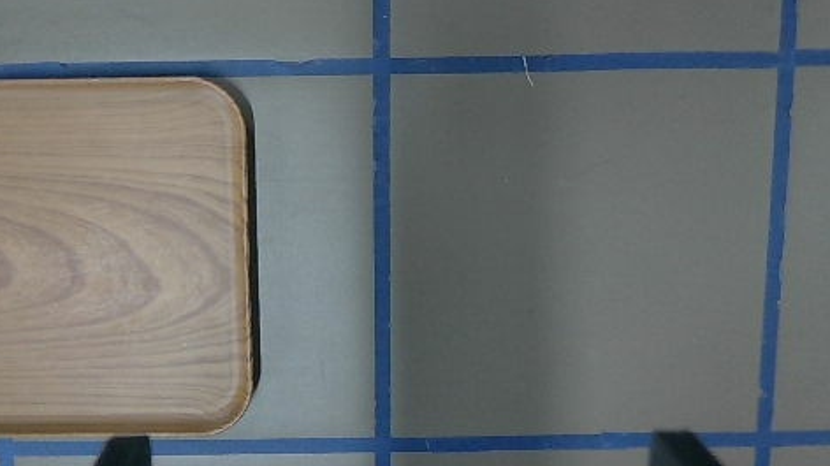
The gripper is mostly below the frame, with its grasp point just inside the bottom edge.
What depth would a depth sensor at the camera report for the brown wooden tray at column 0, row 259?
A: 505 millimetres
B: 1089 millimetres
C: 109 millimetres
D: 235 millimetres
A
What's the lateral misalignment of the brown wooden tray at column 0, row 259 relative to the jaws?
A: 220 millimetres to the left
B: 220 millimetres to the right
A
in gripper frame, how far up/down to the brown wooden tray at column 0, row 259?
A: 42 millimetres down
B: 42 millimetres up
A
